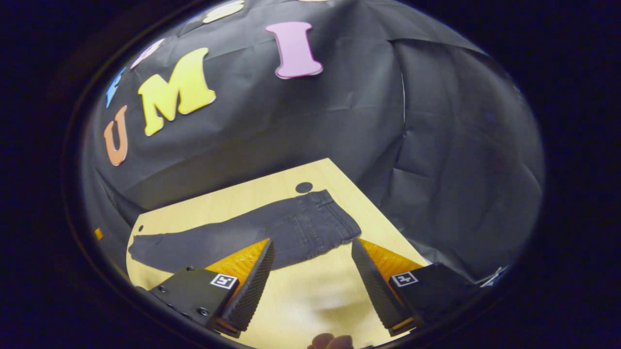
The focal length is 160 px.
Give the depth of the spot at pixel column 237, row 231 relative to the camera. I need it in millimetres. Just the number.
339

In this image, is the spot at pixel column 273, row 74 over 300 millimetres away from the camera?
Yes

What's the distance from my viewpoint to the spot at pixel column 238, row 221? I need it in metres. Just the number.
0.370

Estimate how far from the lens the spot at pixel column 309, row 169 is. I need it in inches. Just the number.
22.9

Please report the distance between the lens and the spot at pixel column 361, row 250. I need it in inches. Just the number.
4.5

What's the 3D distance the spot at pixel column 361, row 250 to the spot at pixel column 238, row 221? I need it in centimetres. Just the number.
35.3

